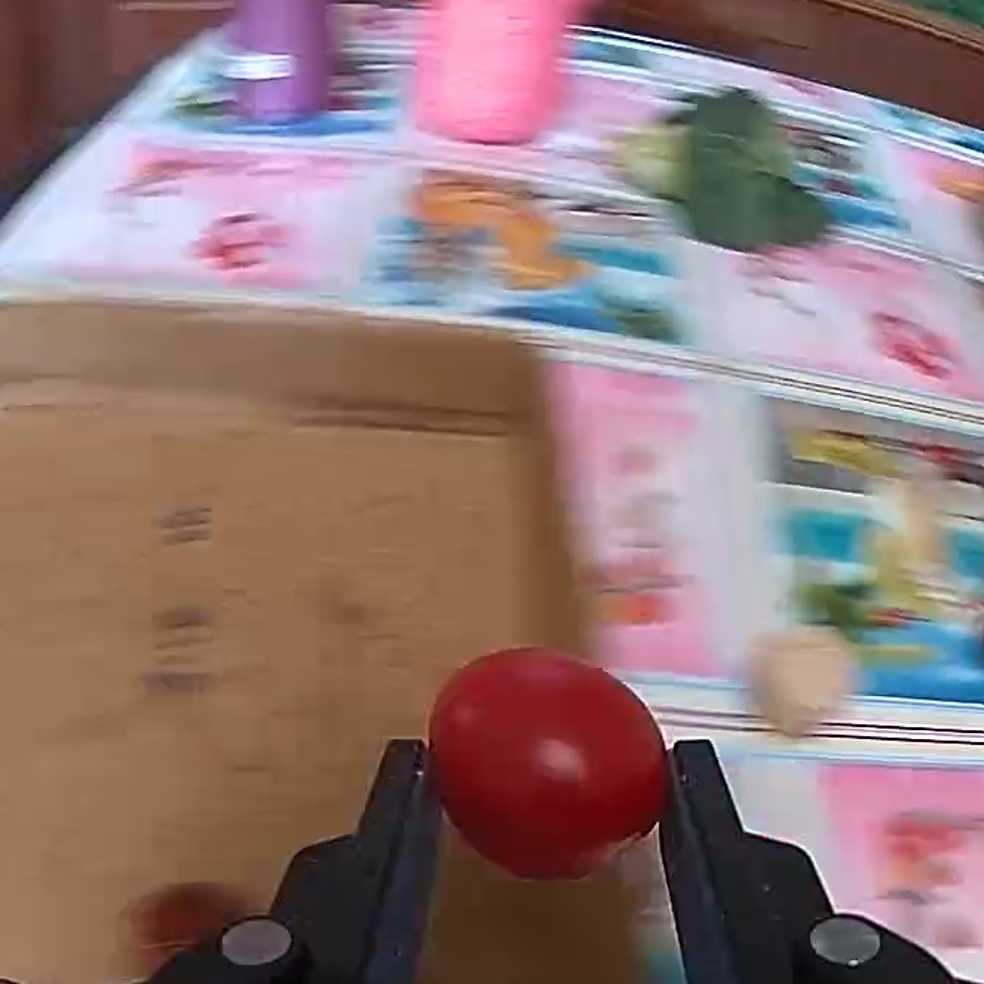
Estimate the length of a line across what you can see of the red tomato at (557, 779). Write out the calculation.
Actual size ≈ 3.2 cm
Edge pixels: (478, 658), (609, 857)
Size in the image = √((609 - 478)² + (857 - 658)²) = 238 px
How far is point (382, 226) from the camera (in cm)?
37.2
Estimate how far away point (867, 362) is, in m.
0.359
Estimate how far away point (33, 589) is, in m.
0.216
